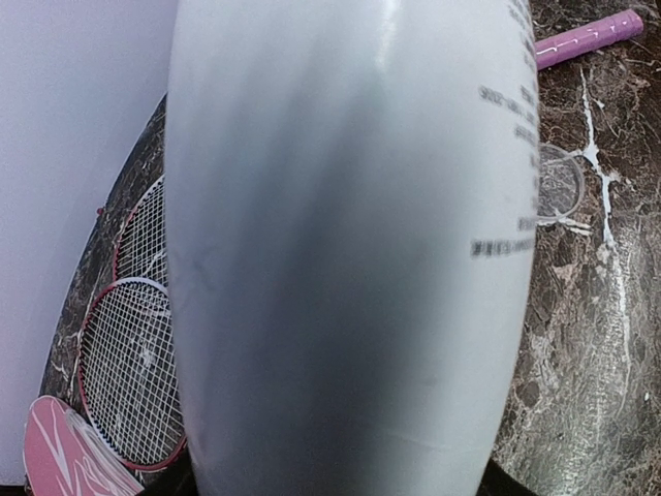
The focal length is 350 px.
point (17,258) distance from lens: 0.39 m.
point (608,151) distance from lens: 0.21 m.
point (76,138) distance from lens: 0.44 m.
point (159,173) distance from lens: 0.43 m.
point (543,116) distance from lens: 0.24 m.
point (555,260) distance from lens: 0.21 m.
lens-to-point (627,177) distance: 0.20 m.
